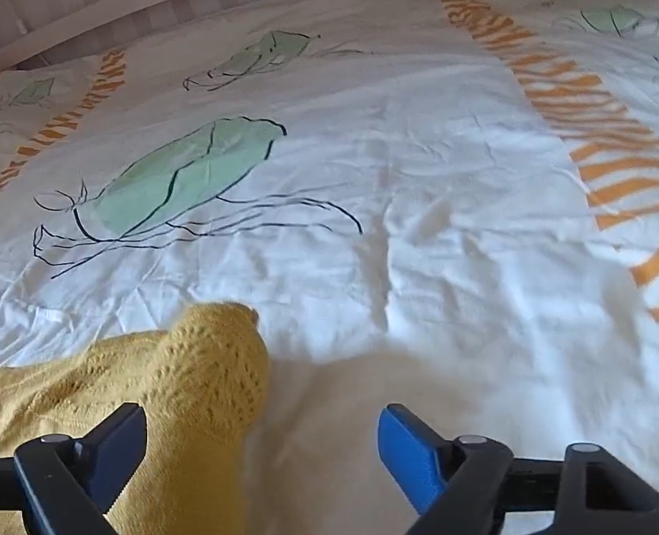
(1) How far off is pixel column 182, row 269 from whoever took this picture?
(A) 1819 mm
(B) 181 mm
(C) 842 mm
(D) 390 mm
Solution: D
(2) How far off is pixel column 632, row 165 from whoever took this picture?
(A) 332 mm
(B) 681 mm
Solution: A
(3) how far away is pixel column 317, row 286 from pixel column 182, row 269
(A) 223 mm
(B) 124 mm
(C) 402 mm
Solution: B
